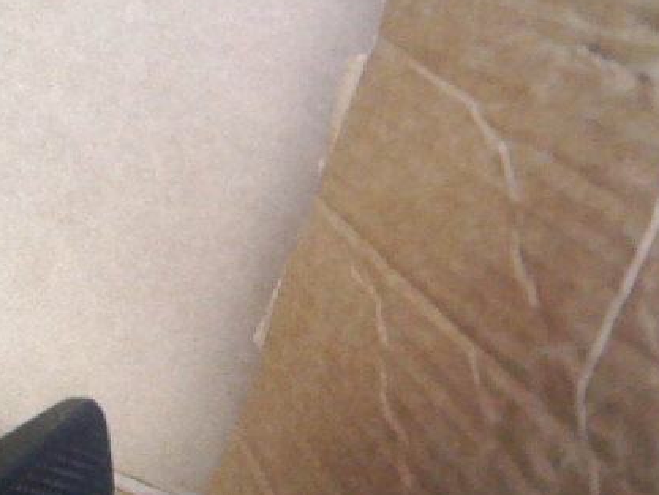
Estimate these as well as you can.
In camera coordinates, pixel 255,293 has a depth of 0.18 metres.
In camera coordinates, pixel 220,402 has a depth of 0.19 metres.
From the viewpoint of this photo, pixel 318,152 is 0.17 metres away.
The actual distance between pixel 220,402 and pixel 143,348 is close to 0.02 metres.
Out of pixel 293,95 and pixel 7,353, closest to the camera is pixel 293,95.
